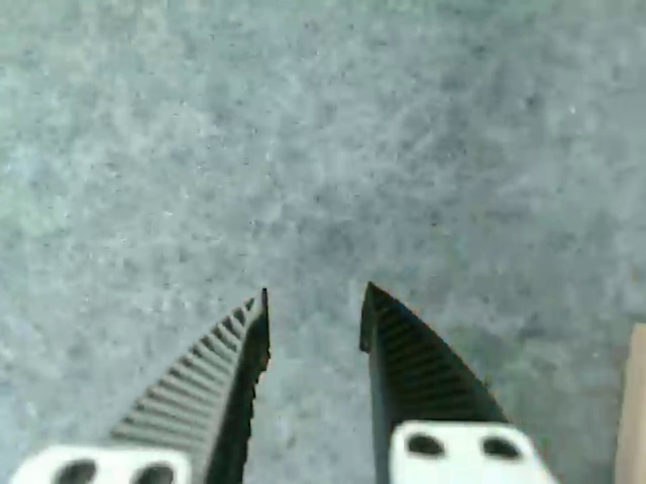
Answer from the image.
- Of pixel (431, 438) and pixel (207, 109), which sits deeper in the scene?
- Pixel (207, 109)
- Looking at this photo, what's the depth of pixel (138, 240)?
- 0.137 m
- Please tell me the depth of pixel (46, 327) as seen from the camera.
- 0.138 m
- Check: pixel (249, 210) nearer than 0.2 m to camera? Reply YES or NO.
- YES
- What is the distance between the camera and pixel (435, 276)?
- 0.139 m
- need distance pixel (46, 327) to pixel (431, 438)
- 0.117 m
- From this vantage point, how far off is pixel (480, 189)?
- 0.141 m
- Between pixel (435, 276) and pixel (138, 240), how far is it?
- 0.090 m
